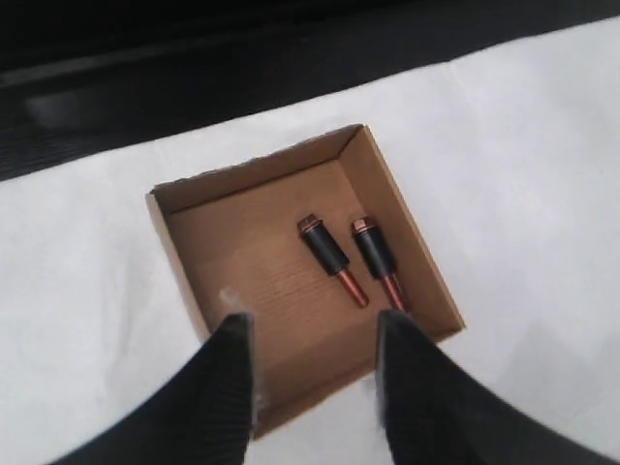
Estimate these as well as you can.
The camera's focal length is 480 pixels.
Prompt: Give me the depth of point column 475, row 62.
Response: 416 mm.

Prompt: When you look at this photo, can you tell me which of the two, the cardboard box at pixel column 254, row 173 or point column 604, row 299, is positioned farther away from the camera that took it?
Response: Point column 604, row 299.

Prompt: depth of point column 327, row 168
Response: 354 mm.

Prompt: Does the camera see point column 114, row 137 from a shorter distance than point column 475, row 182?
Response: Yep.

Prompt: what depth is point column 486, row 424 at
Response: 69 mm.

